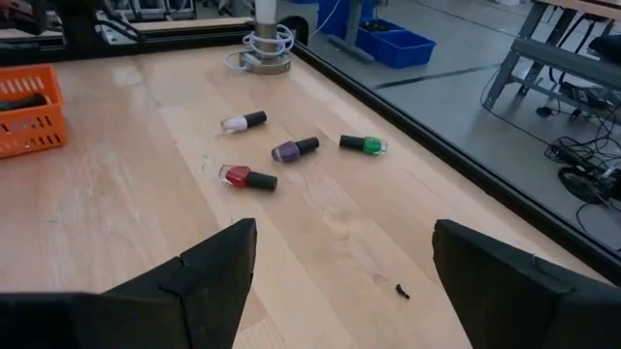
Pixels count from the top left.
Q: Slicing the image top to bottom at a point between the green bottle seen at column 364, row 145 and the dark cap seen at column 257, row 118, would the green bottle seen at column 364, row 145 be in the right or left half?
[A] right
[B] left
A: [A] right
Q: In an unmirrored copy of the camera image, which side of the green bottle seen at column 364, row 145 would the dark cap seen at column 257, row 118 appear on: left or right?
[A] right
[B] left
A: [B] left
